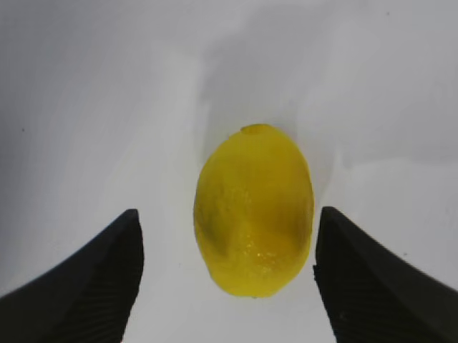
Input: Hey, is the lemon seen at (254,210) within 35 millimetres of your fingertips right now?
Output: Yes
